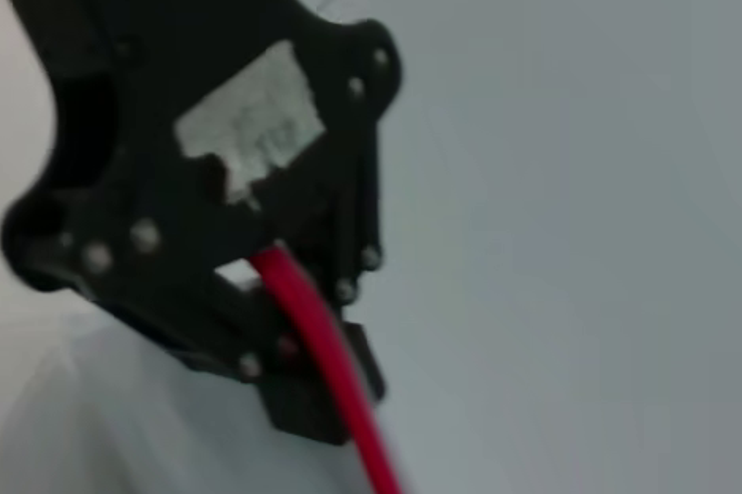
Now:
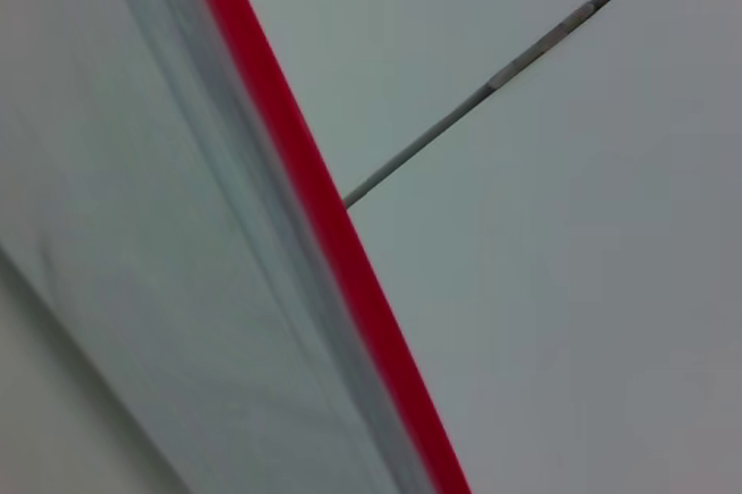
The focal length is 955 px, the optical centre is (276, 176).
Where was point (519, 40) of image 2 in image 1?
out of view
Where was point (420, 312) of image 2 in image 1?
out of view
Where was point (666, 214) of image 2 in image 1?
out of view
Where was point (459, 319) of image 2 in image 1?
out of view
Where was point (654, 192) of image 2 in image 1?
out of view
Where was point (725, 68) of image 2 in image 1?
out of view
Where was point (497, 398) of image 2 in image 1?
out of view
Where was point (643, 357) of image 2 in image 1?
out of view
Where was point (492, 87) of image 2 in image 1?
out of view
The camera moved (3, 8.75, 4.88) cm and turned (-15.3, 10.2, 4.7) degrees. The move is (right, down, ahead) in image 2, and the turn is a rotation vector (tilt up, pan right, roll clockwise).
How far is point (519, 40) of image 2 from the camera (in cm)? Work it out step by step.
Same point in image 1: out of view, so can't triangulate
Estimated depth ≈ 31.1 cm
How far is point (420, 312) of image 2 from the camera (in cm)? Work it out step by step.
Same point in image 1: out of view, so can't triangulate
Estimated depth ≈ 34.2 cm
